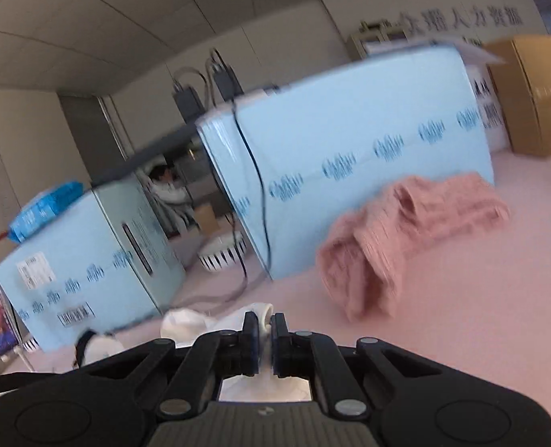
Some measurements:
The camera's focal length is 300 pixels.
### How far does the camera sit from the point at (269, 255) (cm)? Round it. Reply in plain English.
It's 48cm away.

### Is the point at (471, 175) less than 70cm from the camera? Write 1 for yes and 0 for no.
1

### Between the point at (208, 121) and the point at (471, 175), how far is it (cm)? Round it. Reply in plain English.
I get 41cm.

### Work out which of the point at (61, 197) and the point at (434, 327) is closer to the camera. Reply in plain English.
The point at (434, 327), by the look of it.

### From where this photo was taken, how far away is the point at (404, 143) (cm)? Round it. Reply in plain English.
About 43cm.

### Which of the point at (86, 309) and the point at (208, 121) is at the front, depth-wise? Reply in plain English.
The point at (208, 121), I think.

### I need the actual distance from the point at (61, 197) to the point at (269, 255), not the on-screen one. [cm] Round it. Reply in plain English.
Somewhere around 41cm.

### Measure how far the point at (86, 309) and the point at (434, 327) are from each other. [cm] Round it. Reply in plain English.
Looks like 65cm.

